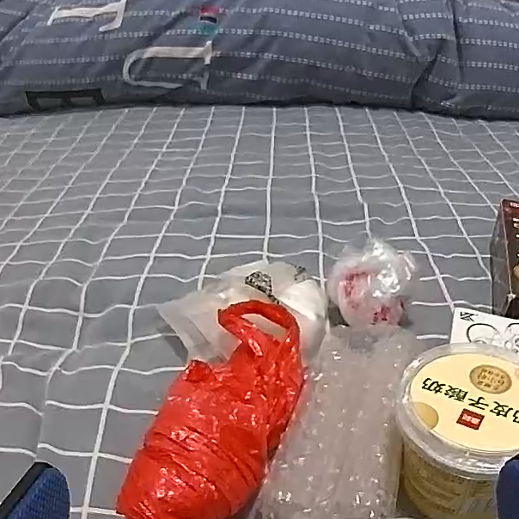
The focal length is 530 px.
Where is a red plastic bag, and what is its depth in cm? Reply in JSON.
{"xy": [198, 467], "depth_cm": 23.7}
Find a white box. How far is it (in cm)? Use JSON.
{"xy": [474, 327], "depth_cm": 32.8}
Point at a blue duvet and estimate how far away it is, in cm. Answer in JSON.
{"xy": [11, 25], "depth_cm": 76.9}
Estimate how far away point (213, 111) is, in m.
0.799
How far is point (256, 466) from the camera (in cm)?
26.2
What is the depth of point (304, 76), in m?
0.765
